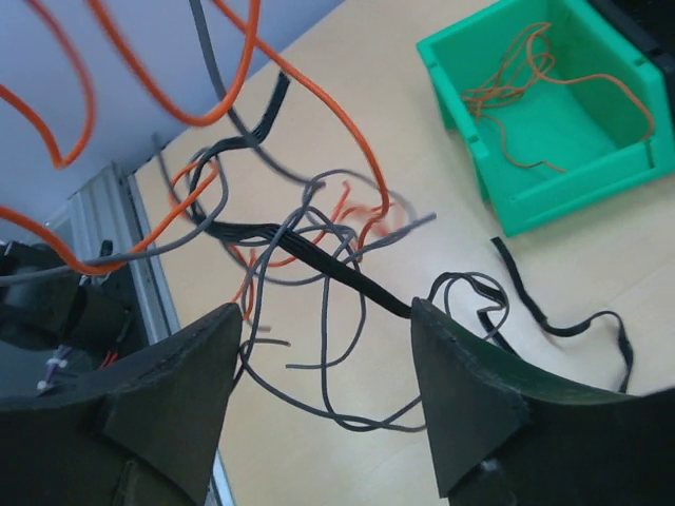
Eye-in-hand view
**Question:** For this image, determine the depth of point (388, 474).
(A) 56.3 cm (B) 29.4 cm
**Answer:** (B)

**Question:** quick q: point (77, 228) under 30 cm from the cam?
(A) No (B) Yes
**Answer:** (A)

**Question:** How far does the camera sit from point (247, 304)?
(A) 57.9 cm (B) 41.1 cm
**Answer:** (B)

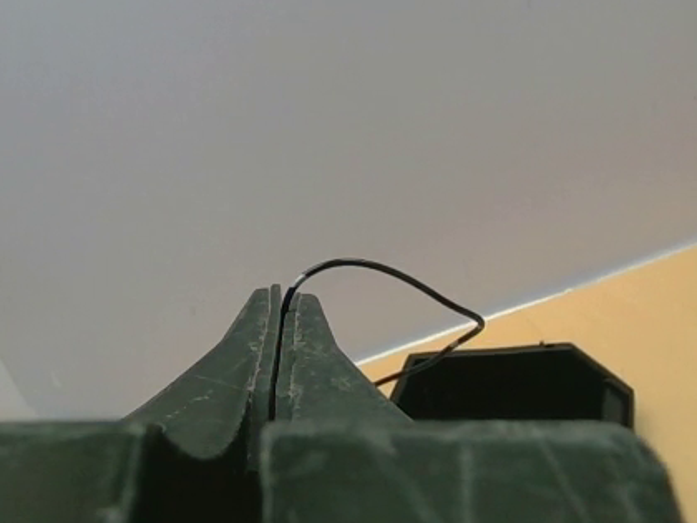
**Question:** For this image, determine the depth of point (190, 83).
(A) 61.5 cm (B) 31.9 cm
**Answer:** (A)

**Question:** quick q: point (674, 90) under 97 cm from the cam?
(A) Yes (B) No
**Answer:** (A)

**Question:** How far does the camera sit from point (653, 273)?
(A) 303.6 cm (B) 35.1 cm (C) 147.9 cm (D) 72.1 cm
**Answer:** (D)

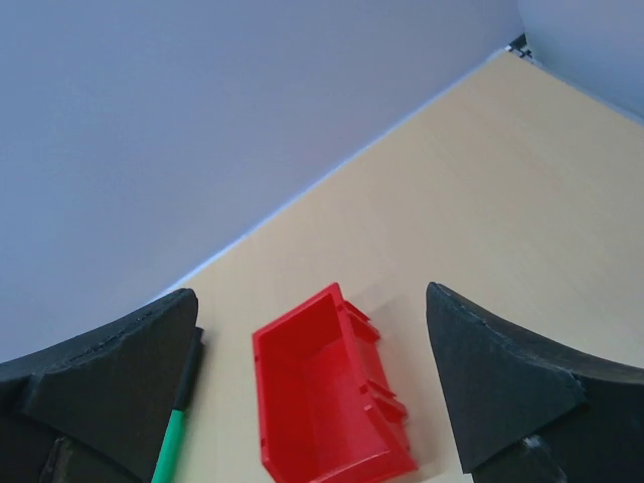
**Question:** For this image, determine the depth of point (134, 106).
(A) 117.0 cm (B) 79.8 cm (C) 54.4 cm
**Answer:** (C)

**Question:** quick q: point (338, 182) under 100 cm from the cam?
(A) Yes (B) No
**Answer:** (A)

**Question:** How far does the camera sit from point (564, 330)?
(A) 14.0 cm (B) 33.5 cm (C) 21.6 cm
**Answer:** (B)

